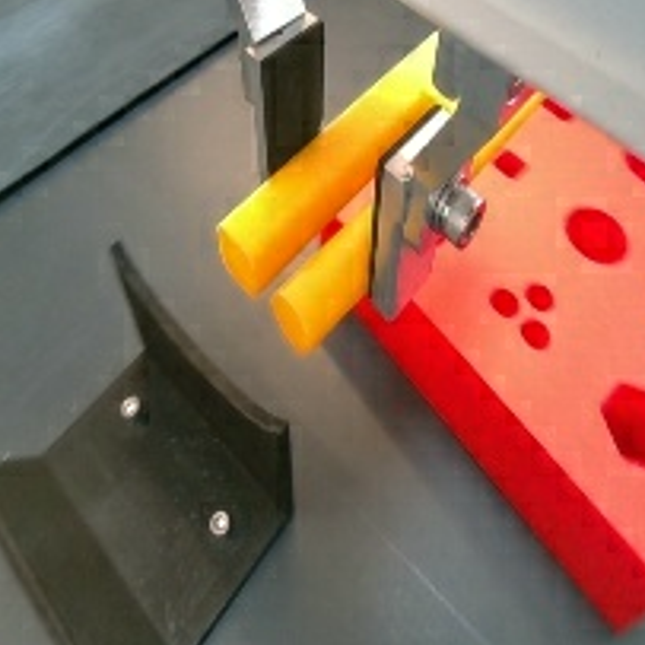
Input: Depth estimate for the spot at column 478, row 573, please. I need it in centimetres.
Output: 25.1 cm
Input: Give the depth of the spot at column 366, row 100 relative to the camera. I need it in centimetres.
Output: 16.6 cm
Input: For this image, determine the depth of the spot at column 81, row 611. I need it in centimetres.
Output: 21.4 cm
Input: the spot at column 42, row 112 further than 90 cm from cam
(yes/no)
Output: no
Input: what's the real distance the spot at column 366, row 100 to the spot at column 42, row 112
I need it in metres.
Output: 0.322 m
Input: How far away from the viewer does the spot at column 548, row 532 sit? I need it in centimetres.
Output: 25.1 cm
